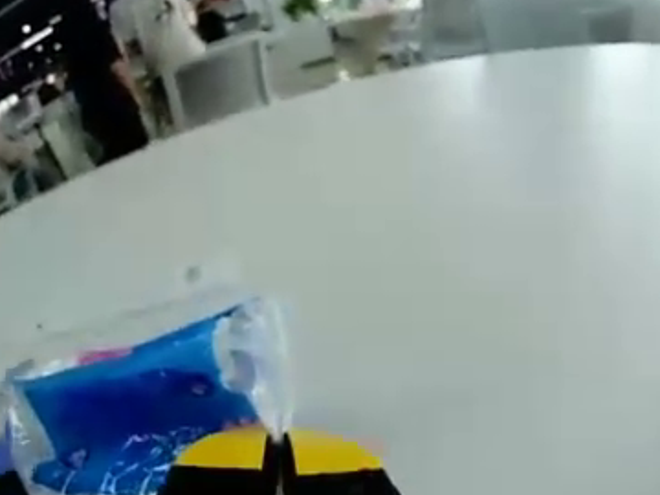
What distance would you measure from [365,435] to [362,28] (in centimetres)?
317.3

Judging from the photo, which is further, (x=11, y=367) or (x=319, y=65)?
(x=319, y=65)

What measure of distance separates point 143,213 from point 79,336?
237 mm

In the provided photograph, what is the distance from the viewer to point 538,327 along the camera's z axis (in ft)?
0.733

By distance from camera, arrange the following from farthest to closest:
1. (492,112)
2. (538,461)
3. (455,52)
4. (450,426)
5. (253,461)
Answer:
1. (455,52)
2. (492,112)
3. (450,426)
4. (538,461)
5. (253,461)

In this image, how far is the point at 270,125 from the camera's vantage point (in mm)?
683

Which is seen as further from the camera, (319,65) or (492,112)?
(319,65)

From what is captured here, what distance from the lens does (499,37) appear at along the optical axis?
890 millimetres

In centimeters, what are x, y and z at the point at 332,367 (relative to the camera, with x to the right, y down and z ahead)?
(0.3, 7.5, 23.7)

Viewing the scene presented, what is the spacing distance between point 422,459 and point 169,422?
12.9cm

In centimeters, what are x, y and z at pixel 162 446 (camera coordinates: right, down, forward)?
(-5.8, 7.1, 11.6)

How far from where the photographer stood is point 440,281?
277 millimetres

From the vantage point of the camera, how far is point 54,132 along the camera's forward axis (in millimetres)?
2832

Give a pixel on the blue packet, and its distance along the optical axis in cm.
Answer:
[131,417], 12.0 cm

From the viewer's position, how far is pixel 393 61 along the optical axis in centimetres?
231.2

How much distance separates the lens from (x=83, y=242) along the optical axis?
1.557ft

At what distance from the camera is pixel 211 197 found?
1.588ft

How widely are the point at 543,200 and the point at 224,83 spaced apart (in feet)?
4.412
